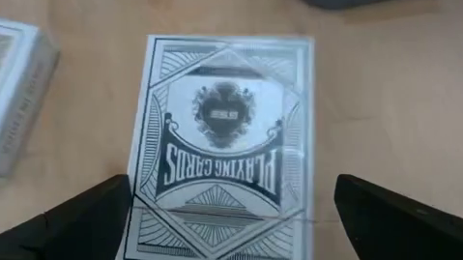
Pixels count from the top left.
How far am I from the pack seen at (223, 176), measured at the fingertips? 0.7 centimetres
